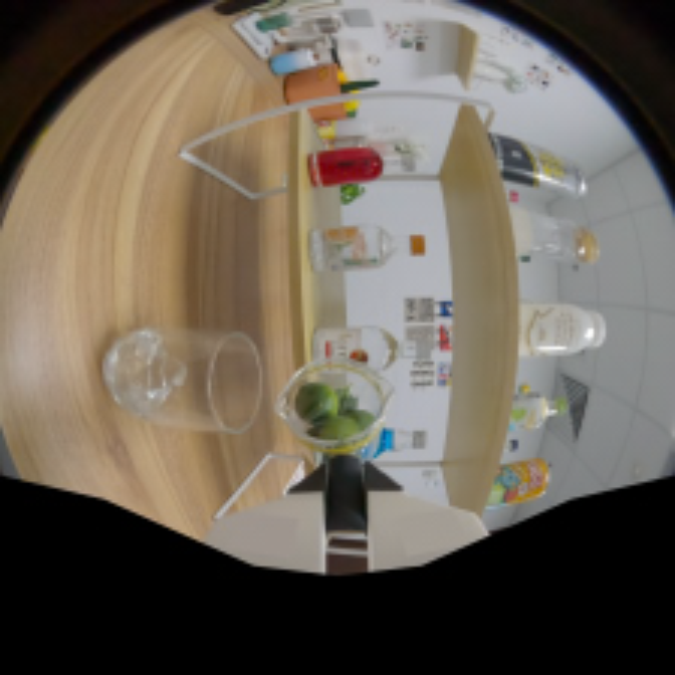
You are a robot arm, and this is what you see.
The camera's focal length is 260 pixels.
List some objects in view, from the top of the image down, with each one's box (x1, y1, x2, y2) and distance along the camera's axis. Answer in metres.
- wooden shelf: [440, 105, 518, 515]; 0.207 m
- wooden shelf: [286, 111, 347, 368]; 0.241 m
- red liquid bottle: [307, 148, 383, 187]; 0.202 m
- clear glass bottle: [307, 226, 425, 271]; 0.203 m
- clear glass bottle: [313, 325, 401, 371]; 0.209 m
- clear drinking glass: [102, 328, 262, 434]; 0.124 m
- colorful can: [488, 458, 551, 509]; 0.201 m

